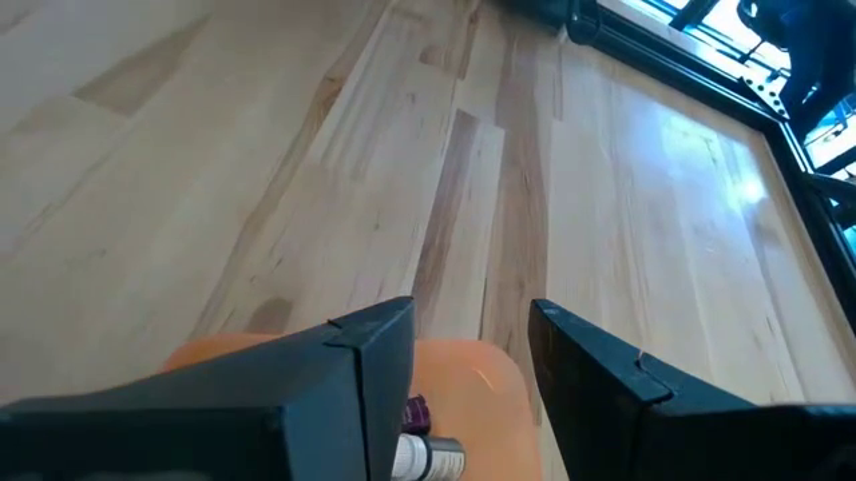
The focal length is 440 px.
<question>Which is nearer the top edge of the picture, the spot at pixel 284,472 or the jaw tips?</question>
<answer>The jaw tips.</answer>
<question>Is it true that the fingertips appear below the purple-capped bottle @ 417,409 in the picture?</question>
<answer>No.</answer>
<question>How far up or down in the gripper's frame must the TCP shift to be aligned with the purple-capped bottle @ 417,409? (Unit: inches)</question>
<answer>Down: 3.4in.</answer>
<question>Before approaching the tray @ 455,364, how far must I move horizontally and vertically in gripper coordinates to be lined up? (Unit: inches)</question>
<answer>Left: 0.1in and down: 2.4in.</answer>
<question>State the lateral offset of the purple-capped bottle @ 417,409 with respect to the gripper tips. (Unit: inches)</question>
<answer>Left: 0.7in.</answer>
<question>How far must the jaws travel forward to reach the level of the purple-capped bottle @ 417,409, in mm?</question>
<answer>~61mm.</answer>
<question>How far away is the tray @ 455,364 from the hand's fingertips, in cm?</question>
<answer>~8.6cm.</answer>
